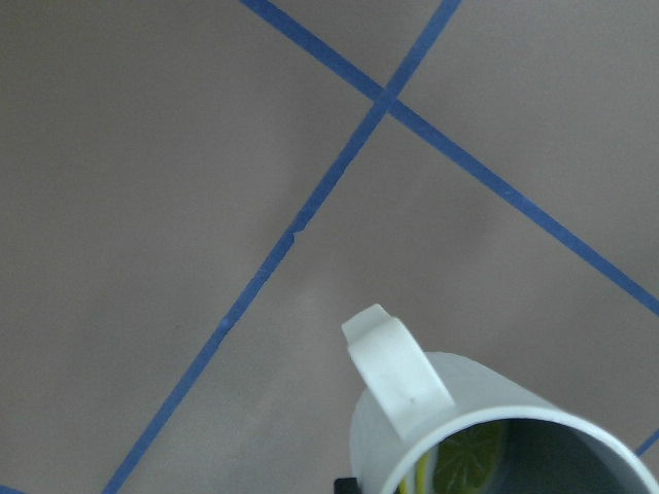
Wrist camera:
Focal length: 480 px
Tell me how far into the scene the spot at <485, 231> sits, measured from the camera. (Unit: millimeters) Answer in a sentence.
From where the picture was taken, the spot at <485, 231> is about 336 millimeters away.
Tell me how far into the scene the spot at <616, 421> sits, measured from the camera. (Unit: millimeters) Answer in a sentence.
From where the picture was taken, the spot at <616, 421> is about 421 millimeters away.
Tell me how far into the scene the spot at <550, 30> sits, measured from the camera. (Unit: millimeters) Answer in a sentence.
From where the picture was taken, the spot at <550, 30> is about 294 millimeters away.
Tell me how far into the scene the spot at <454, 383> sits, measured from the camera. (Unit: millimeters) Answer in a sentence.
From where the picture was taken, the spot at <454, 383> is about 203 millimeters away.
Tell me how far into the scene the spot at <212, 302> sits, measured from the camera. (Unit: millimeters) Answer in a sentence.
From where the picture was taken, the spot at <212, 302> is about 326 millimeters away.
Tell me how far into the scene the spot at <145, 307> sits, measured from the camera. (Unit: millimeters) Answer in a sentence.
From where the picture was taken, the spot at <145, 307> is about 321 millimeters away.
